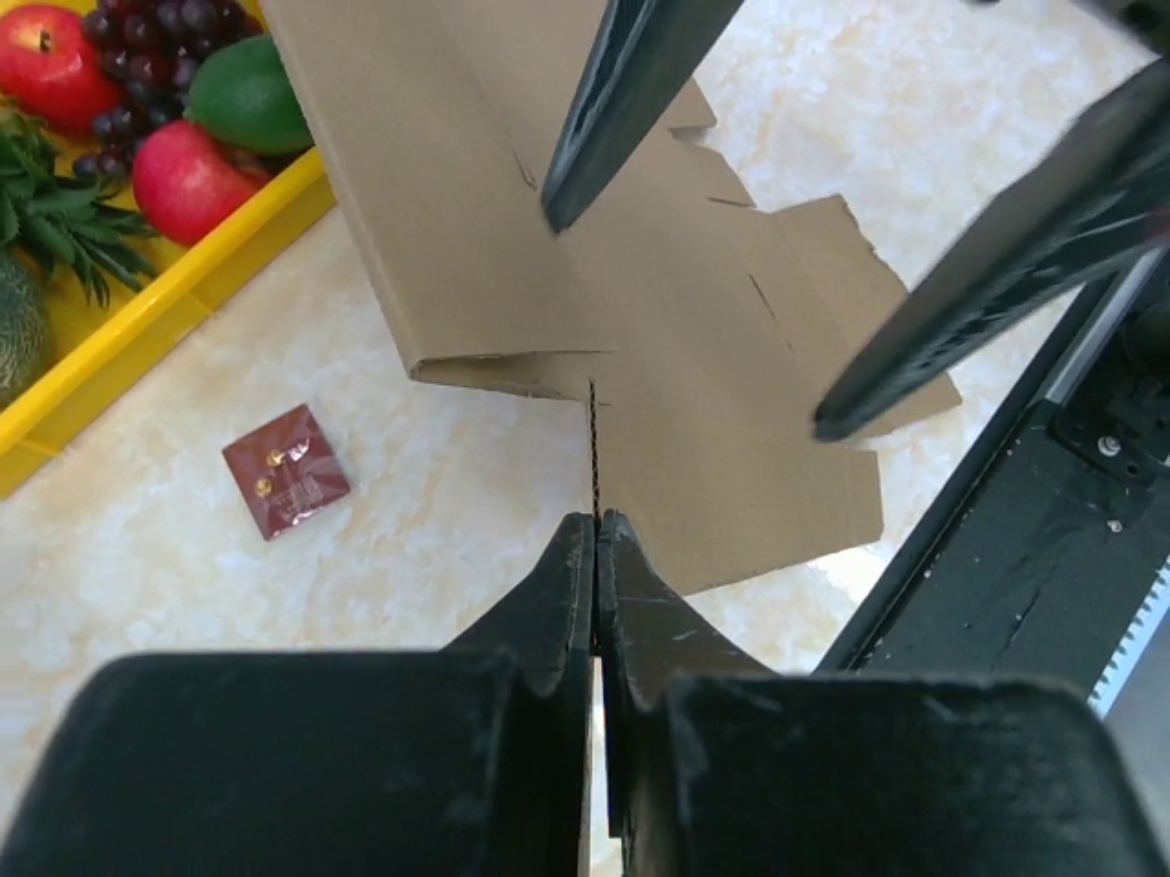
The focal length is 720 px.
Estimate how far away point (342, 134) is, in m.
0.164
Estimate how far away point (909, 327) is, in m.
0.107
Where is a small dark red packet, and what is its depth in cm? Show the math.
Pixel: (284, 470)
Opposite edges: (242, 495), (332, 446)
Size in the image = √((332 - 242)² + (495 - 446)²) = 102 px
Actual size ≈ 6.2 cm
Distance = focal length · actual size / size in the image = 720 · 6.2 / 102 = 43.8 cm
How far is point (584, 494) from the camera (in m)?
0.449
